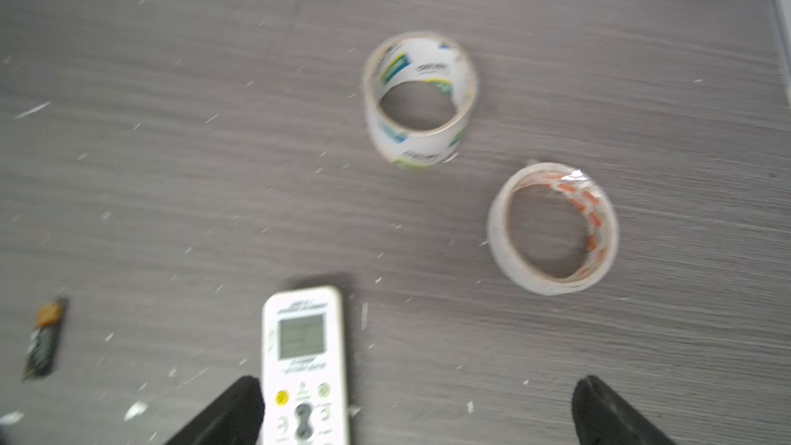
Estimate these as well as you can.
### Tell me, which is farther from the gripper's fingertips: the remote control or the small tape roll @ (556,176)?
The small tape roll.

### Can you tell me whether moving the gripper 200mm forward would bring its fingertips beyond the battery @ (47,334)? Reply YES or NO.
YES.

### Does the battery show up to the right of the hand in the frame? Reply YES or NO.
NO.

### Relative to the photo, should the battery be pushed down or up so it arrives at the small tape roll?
Up.

